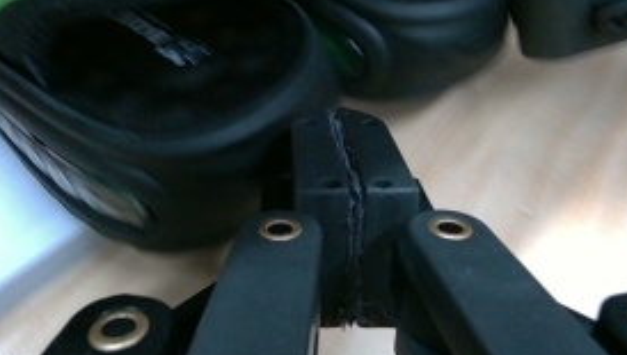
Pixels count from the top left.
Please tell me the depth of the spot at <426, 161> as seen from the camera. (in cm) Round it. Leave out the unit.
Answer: 16
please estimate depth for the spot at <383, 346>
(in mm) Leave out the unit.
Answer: 124
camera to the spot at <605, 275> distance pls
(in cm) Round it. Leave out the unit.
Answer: 15
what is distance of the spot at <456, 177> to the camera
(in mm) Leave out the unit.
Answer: 157
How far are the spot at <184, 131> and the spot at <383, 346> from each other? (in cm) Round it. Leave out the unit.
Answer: 7
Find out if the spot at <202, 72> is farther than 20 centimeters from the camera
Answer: no
